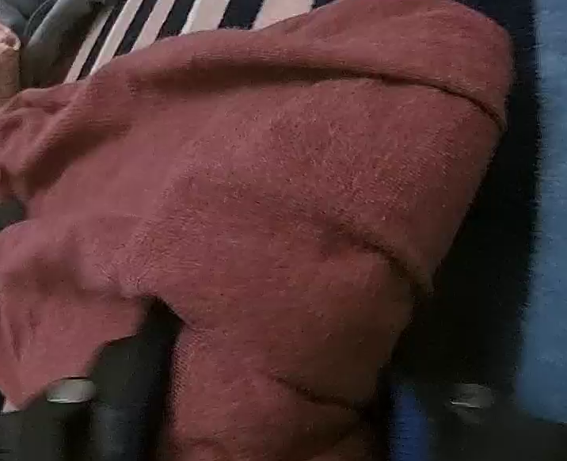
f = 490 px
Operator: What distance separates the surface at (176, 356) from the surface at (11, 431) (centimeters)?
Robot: approx. 3.6 cm
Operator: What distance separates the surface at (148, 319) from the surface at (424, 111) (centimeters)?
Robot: approx. 7.2 cm
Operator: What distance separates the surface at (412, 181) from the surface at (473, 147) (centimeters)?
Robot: approx. 1.8 cm
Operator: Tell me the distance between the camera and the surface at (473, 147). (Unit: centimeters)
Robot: approx. 9.7 cm
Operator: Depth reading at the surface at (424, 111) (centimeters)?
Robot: approx. 9.5 cm
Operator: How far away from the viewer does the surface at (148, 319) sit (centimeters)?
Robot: approx. 10.1 cm
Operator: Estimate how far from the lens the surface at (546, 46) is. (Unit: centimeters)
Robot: approx. 11.2 cm
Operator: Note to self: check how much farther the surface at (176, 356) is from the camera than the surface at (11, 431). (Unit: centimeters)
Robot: approx. 2.3 cm
